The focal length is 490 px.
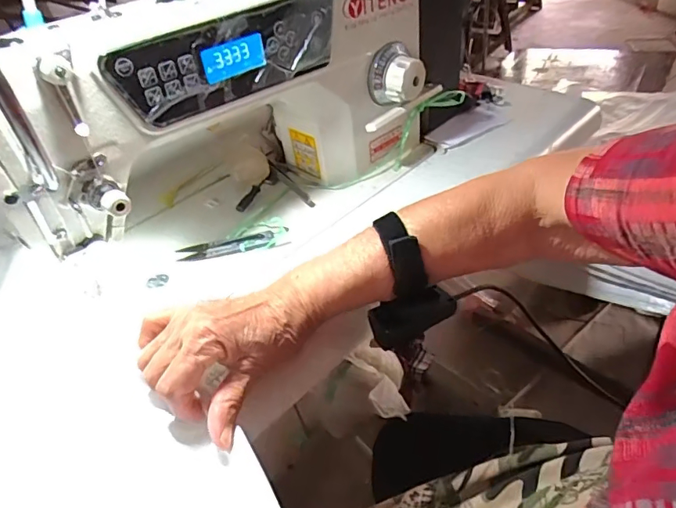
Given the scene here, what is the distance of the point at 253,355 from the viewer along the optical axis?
0.334 metres

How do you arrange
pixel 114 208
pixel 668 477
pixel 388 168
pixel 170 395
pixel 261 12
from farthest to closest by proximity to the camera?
pixel 388 168
pixel 261 12
pixel 114 208
pixel 170 395
pixel 668 477

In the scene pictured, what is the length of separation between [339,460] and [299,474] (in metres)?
0.081

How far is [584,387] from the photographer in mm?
1037

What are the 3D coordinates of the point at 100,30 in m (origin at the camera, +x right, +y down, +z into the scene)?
(-0.165, -0.155, 0.346)

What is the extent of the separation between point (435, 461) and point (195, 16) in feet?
1.838

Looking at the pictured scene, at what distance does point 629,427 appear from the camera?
27.4 centimetres

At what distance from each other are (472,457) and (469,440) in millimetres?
21

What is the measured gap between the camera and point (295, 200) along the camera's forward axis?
538 mm

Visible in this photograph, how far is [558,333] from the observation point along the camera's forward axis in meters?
1.173

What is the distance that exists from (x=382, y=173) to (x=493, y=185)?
8.41 inches

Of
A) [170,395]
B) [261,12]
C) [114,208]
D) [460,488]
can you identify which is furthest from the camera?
[460,488]

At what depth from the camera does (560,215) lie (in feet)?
1.107

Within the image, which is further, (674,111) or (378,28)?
(674,111)

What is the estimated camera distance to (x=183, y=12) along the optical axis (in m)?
0.376

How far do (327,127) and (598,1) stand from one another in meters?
2.031

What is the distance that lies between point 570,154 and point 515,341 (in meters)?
0.879

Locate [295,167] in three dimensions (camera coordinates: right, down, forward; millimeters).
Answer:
(-49, -101, 577)

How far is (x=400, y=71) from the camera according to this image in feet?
1.581

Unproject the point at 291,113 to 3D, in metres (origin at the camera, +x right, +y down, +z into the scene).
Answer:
(-0.047, -0.143, 0.500)

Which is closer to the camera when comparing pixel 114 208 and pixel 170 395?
pixel 170 395

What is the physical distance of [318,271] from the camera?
1.212 ft

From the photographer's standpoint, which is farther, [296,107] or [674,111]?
[674,111]
